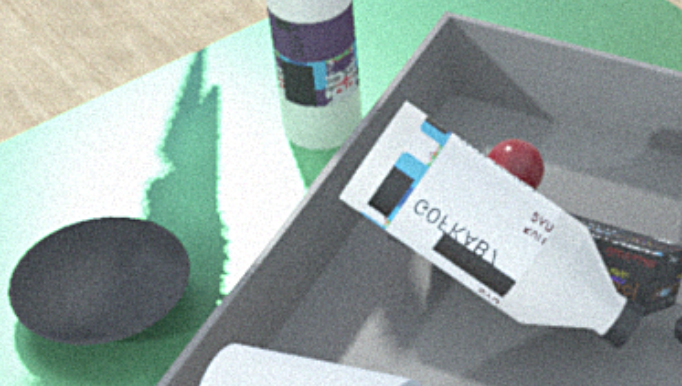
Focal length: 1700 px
Input: Compute the depth of the surface at <284, 280> in camera coordinates. Report lengths in cm.
Output: 109.8 cm
Input: What depth would a depth sensor at the camera report for the bottle at <489, 229> (cm)?
Output: 97.4 cm
Input: What is the distance between the camera and the surface at <668, 339> (cm)?
Output: 108.1 cm
Input: From the camera's point of view, how much farther is the surface at <626, 8> than the surface at <44, 355> (cm)?
Output: 22.9 cm
